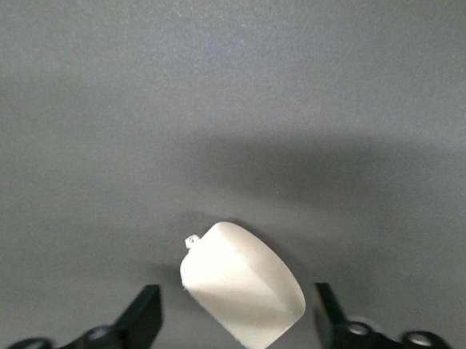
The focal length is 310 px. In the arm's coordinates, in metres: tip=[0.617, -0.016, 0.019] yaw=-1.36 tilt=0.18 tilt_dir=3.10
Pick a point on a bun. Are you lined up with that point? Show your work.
Bun: pixel (240, 295)
Where the gripper would land: (238, 308)
Offset right in the picture ≈ 0.004 m
Offset up in the picture ≈ 0.018 m
Picture right, in the arm's axes = (cos(yaw), sin(yaw)) = (cos(-1.36), sin(-1.36)) = (0.209, -0.978)
Picture up, in the arm's axes = (-sin(yaw), cos(yaw)) = (0.978, 0.209)
Move = offset right * picture right + offset up * picture up = 0.004 * (0.209, -0.978) + 0.018 * (0.978, 0.209) = (0.018, 0.000) m
Goal = tip + move = (0.617, -0.016) + (0.018, 0.000) = (0.635, -0.016) m
Distance to move = sqrt(0.018^2 + 0.000^2) = 0.018 m
Lined up (within 0.02 m)? 0.018 < 0.02, so yes
